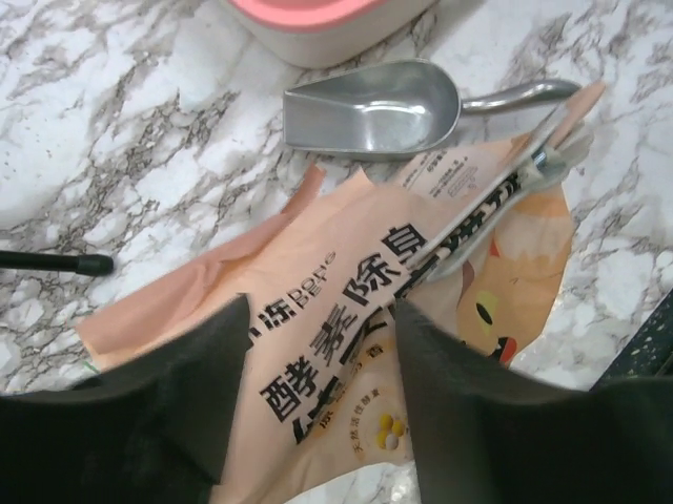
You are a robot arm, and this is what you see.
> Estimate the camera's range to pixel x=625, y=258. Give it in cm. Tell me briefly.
About 31.9 cm from the camera.
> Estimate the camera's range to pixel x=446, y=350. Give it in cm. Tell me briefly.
About 9.6 cm from the camera.
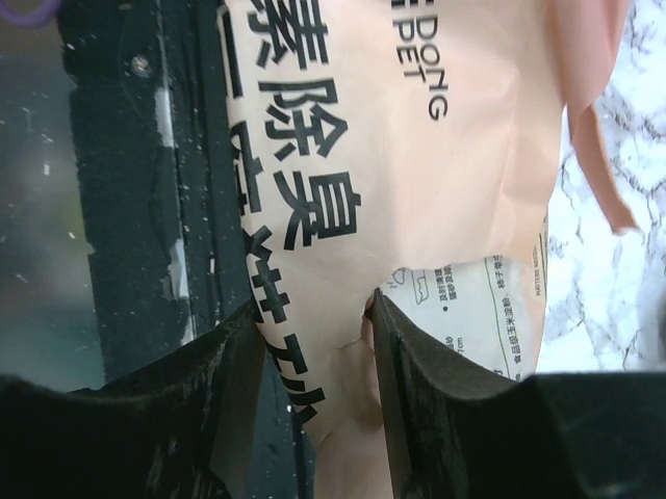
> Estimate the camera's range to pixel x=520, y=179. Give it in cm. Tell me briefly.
About 13.9 cm from the camera.
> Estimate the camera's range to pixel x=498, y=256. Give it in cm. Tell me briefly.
About 15.4 cm from the camera.
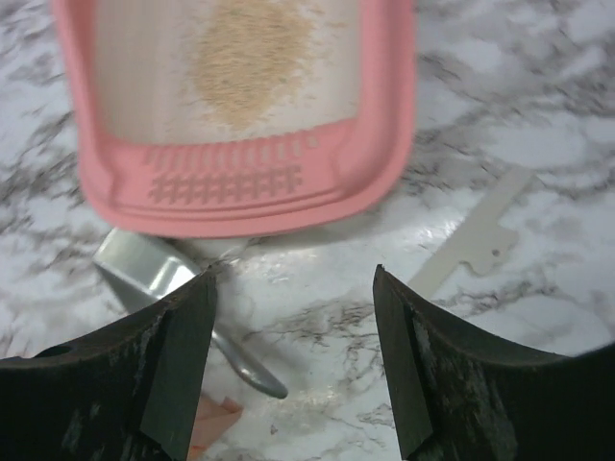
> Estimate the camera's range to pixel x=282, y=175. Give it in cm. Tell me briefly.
About 27.2 cm from the camera.
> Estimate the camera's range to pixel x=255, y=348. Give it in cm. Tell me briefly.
About 36.0 cm from the camera.
